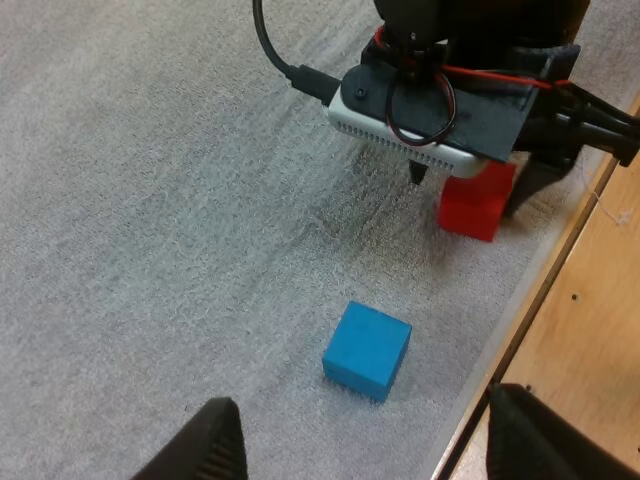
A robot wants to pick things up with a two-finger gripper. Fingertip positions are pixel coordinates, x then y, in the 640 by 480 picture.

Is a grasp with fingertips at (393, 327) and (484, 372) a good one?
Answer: No

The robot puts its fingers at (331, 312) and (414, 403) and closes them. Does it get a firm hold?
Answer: Yes

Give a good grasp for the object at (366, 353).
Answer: [[321, 338], [414, 378]]

